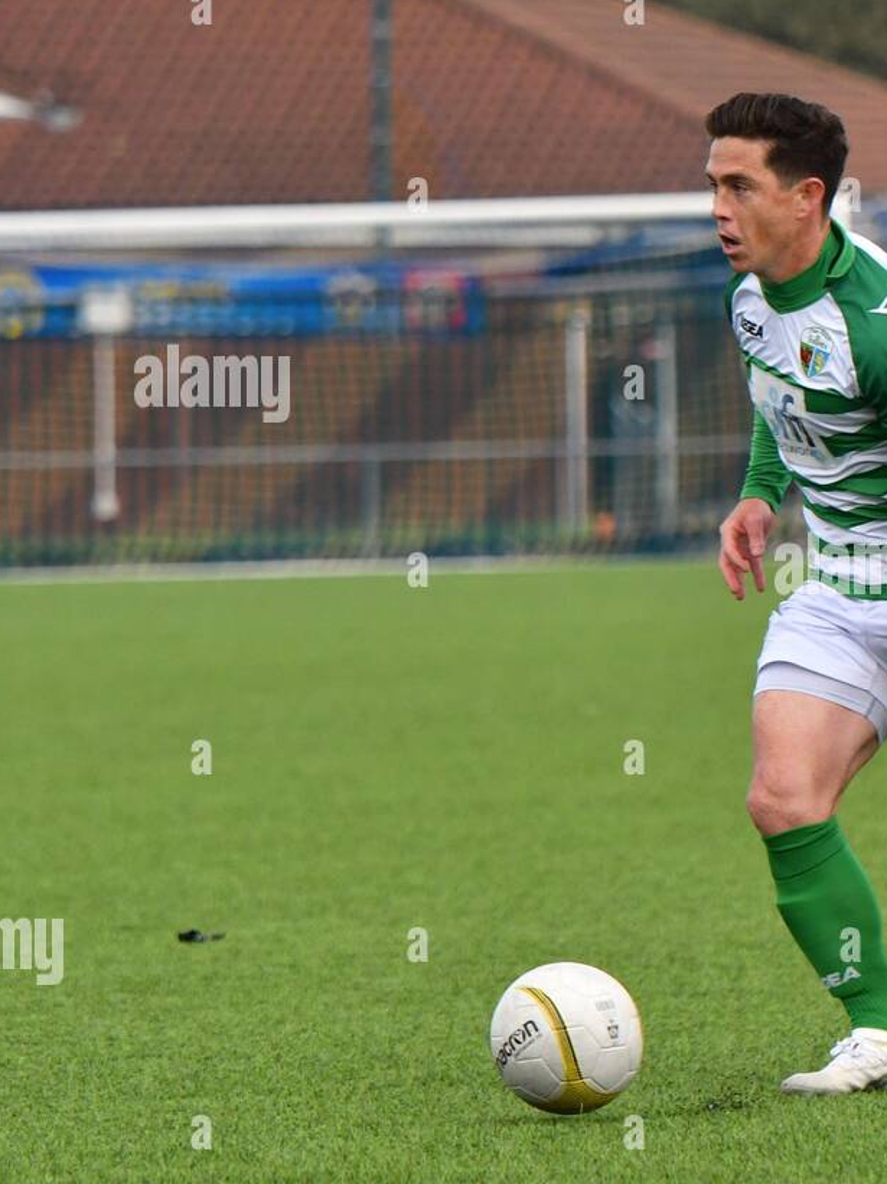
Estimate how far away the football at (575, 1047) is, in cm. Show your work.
Edge pixels: (488, 1040), (644, 1040)
True size ≈ 28.9 cm
Apparent size = 644 - 488 = 156 px
Focal length ≈ 3140 px
Distance from the camera = focal length · true size / apparent size = 3140 · 28.9 / 156 = 581.7 cm
